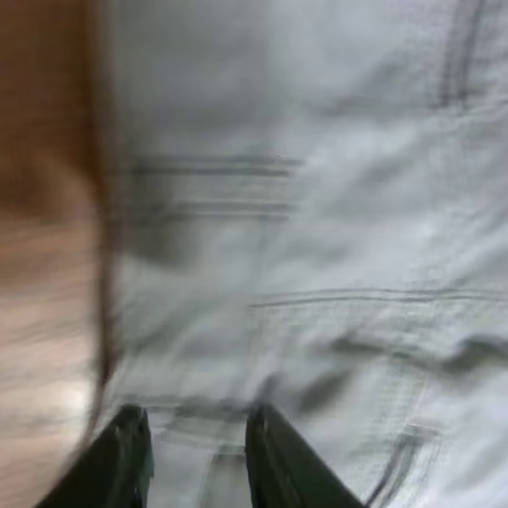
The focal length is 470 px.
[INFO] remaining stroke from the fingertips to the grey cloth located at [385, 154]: 8.4 centimetres
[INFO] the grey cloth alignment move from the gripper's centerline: right 6.2 centimetres, then up 3.6 centimetres
